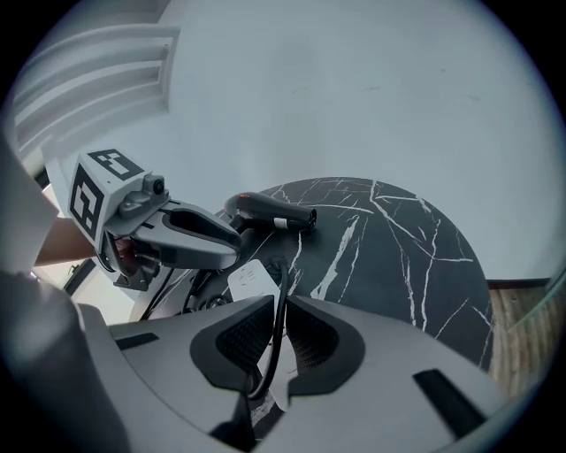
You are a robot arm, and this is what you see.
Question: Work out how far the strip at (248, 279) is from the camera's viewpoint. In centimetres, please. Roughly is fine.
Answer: The depth is 17cm.

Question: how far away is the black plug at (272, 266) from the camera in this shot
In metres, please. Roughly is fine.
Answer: It's 0.20m away.

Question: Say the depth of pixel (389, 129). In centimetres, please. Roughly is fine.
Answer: The depth is 30cm.

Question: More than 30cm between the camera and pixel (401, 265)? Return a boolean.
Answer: false

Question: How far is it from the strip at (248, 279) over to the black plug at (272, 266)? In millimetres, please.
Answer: Somewhere around 46mm.

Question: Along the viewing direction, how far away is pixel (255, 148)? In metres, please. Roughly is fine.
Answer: Estimated at 0.59m.

